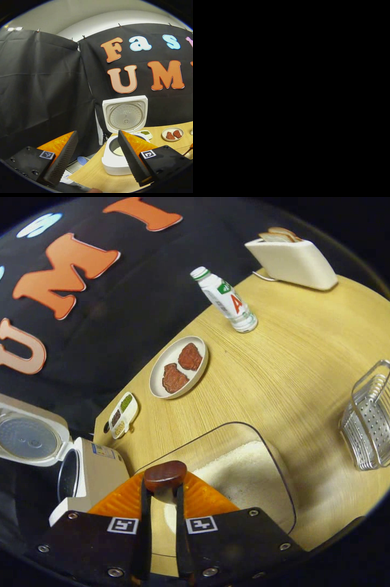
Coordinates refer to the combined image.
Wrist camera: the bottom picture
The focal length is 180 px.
The picture puts the wooden spoon near [164, 476] at a depth of four inches.
distance from the table near [300, 376] to the bottle near [227, 301] is roughly eight inches
In the real scene, point [56, 341] and the wooden spoon near [164, 476] are separated by twenty-nine inches, point to point.
The bottle near [227, 301] has a depth from the camera of twelve inches.
Comparing the table near [300, 376] and point [108, 324], the smaller distance from the camera belongs to the table near [300, 376].
